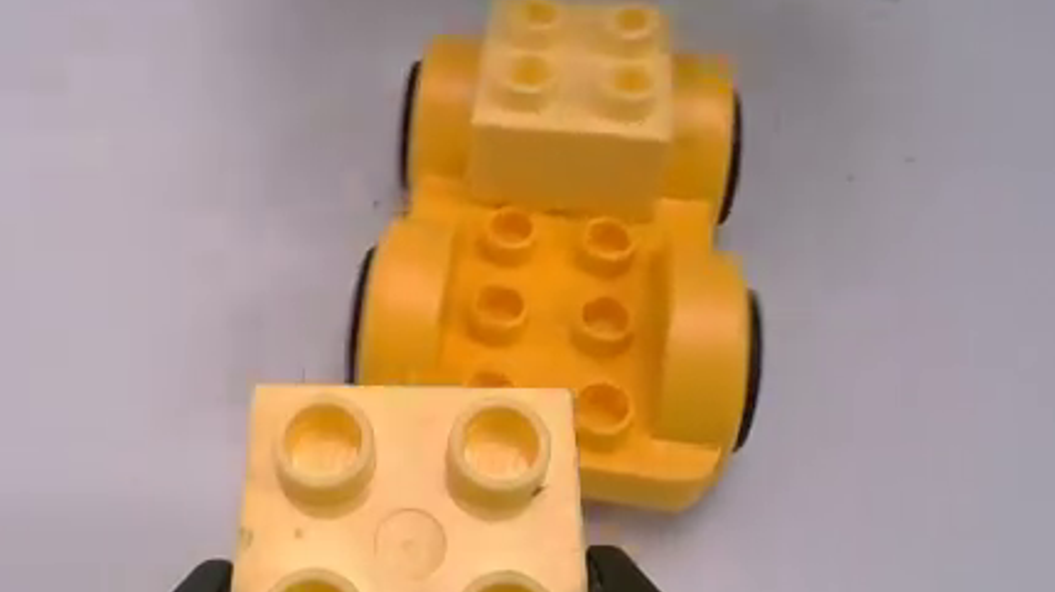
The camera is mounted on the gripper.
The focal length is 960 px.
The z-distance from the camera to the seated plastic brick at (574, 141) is 15 cm.
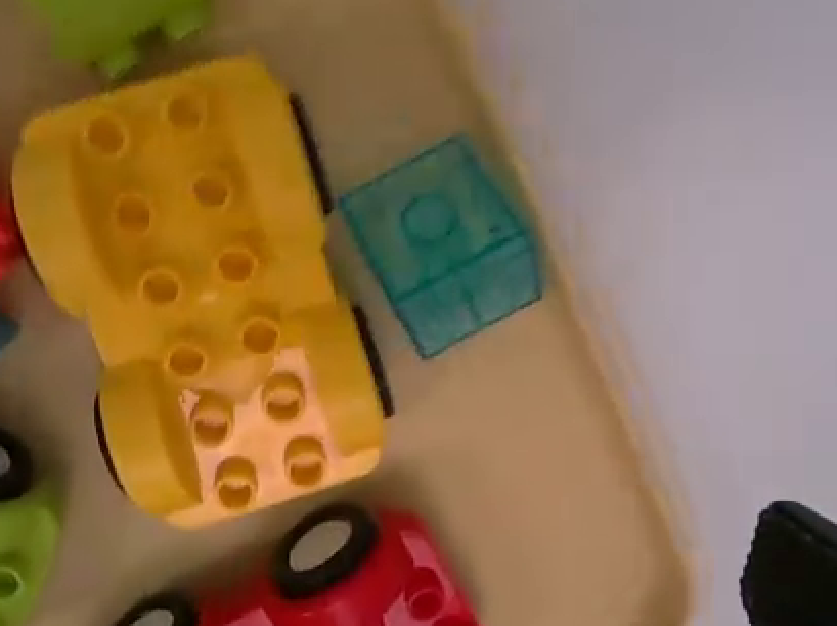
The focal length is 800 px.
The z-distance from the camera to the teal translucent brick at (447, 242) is 18 cm.
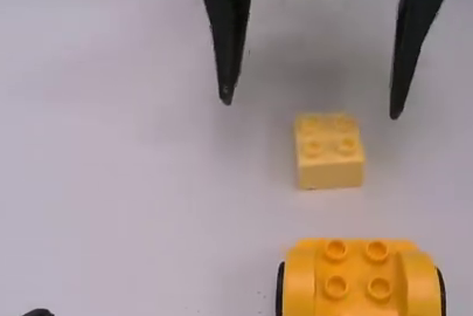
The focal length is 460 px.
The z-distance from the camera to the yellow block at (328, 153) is 23 cm.
